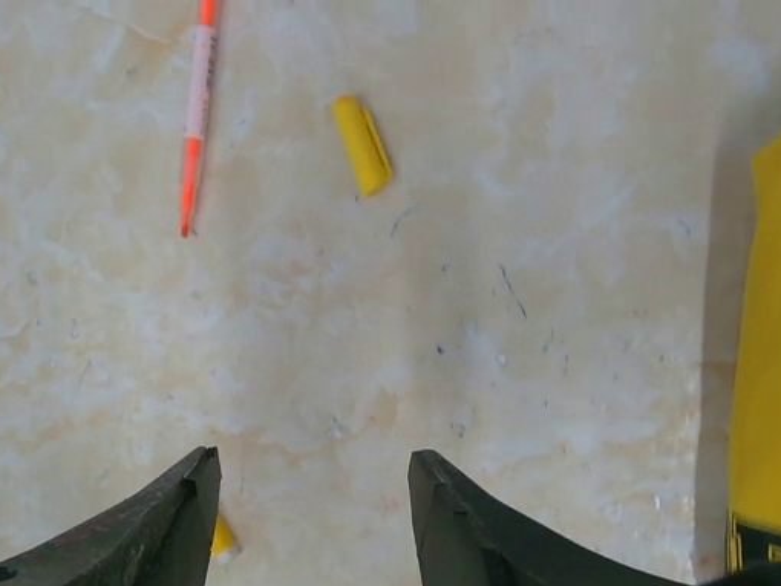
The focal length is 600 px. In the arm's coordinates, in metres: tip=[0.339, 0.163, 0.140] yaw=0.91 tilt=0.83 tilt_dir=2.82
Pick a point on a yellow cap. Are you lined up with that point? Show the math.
Yellow cap: pixel (362, 146)
Where the gripper would land, going straight down: (415, 390)
Gap right in the image ~ -0.022 m
Gap up in the image ~ 0.105 m
Image right, in the arm's axes = (cos(yaw), sin(yaw)) = (cos(0.91), sin(0.91)) = (0.614, 0.790)
Image up, in the arm's axes = (-sin(yaw), cos(yaw)) = (-0.790, 0.614)
Move = gap right * image right + gap up * image up = -0.022 * (0.614, 0.790) + 0.105 * (-0.790, 0.614) = (-0.096, 0.047) m
Target = tip + move = (0.339, 0.163) + (-0.096, 0.047) = (0.243, 0.210) m
Length of the move = sqrt((-0.096)**2 + 0.047**2) = 0.107 m
Lined up (within 0.02 m)? 0.107 >= 0.02, so no
